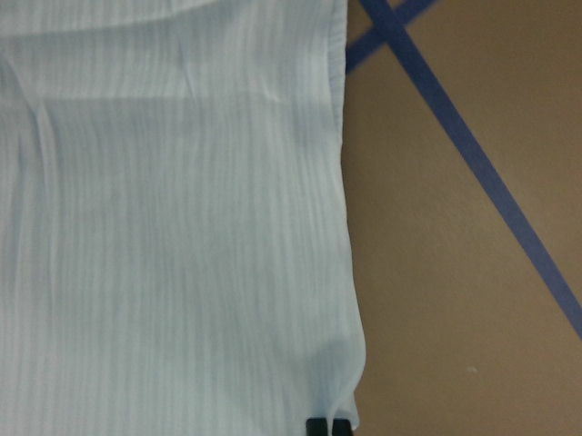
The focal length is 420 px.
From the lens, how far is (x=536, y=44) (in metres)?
0.20

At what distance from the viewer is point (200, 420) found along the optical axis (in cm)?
20.1

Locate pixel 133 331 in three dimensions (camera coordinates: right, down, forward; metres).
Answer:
(-0.078, 0.056, 0.206)

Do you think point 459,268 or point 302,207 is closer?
point 302,207

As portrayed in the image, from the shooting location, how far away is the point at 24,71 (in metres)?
0.18

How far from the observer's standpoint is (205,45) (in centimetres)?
18.6

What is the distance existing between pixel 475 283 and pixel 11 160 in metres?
0.24

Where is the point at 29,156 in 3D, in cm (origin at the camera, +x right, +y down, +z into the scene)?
(-12.3, -2.8, 19.6)

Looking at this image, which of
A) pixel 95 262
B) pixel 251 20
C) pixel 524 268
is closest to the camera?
pixel 251 20

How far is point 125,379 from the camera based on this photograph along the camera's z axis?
0.676ft

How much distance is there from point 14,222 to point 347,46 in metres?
0.18

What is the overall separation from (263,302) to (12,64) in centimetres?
15.3

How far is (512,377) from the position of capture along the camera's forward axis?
0.24m

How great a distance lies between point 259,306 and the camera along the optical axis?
7.60 inches

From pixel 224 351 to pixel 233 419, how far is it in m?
0.03

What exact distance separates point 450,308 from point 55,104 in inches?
8.74

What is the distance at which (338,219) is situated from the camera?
0.649ft

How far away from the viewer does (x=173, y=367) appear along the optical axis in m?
0.20

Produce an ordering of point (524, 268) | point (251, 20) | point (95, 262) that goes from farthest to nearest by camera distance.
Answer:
point (524, 268)
point (95, 262)
point (251, 20)

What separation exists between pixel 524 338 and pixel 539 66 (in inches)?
5.74

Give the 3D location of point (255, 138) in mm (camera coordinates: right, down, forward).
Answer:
(-17, -36, 192)

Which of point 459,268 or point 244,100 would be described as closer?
point 244,100

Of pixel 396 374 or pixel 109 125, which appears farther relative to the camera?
pixel 396 374
